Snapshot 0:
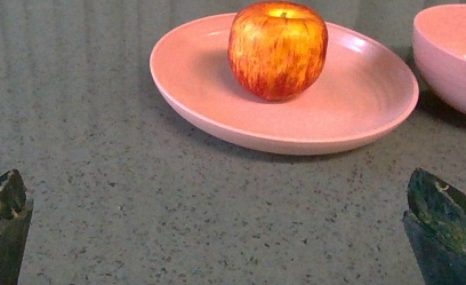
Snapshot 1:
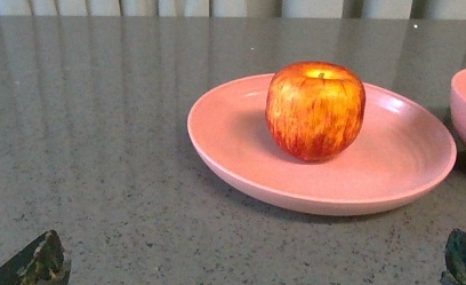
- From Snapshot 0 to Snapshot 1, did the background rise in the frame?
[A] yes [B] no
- B
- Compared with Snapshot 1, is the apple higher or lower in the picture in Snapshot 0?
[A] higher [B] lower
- A
